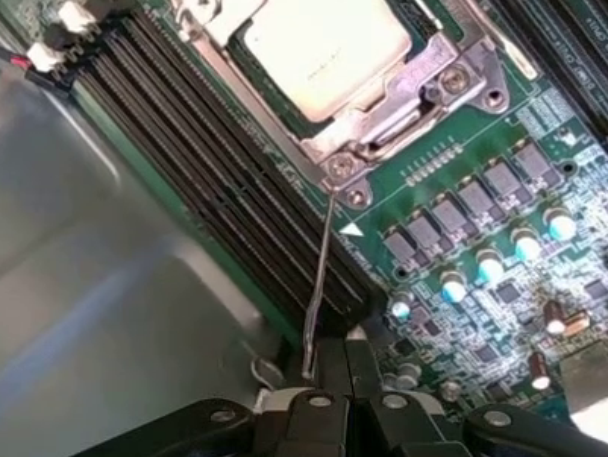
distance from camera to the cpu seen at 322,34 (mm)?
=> 184mm or so.
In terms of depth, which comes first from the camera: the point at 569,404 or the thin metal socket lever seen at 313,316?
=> The point at 569,404 is nearer.
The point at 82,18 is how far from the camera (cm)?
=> Roughly 19.2cm from the viewpoint.
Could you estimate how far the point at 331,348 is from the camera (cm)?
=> 14.8cm from the camera.
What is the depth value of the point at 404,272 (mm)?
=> That's 219mm.
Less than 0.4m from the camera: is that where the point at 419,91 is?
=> yes
